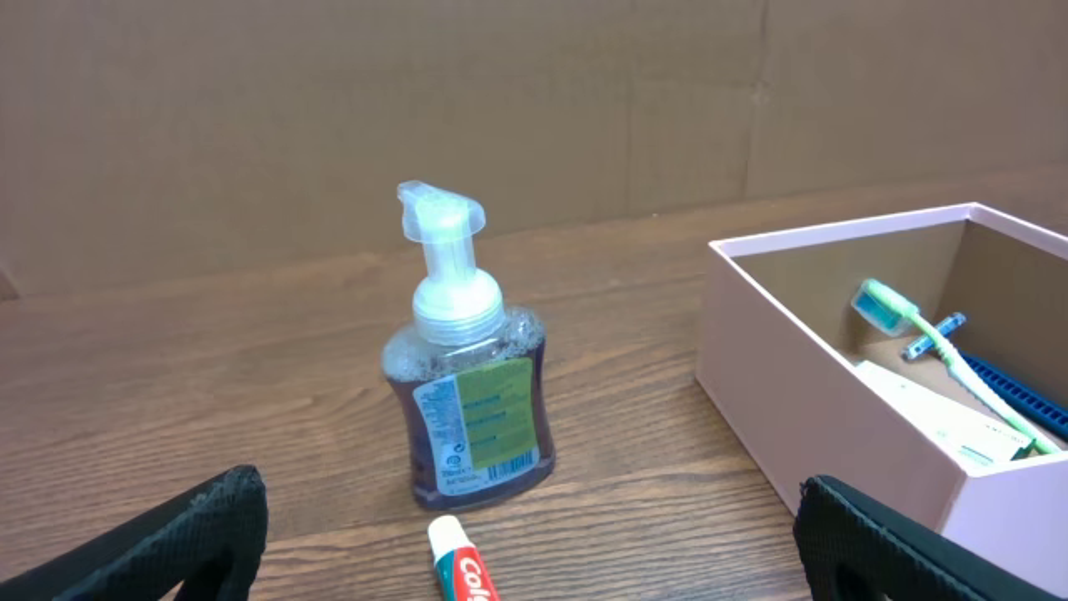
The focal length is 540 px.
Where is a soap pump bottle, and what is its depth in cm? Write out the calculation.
Pixel: (461, 358)
Opposite edges: (384, 349), (544, 336)
Apparent size = √((544 - 384)² + (349 - 336)²) = 161 px
Physical size ≈ 7.8 cm
Depth = focal length · physical size / apparent size = 540 · 7.8 / 161 = 26.2 cm
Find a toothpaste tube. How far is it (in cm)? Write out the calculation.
Pixel: (458, 560)
Opposite edges: (437, 573), (478, 554)
Apparent size = √((478 - 437)² + (573 - 554)²) = 45 px
Physical size ≈ 2.0 cm
Depth = focal length · physical size / apparent size = 540 · 2.0 / 45 = 24.0 cm
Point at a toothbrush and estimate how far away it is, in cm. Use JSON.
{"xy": [885, 308], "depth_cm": 34.9}
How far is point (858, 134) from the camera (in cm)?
64.1
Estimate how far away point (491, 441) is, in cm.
27.7
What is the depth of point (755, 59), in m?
0.577
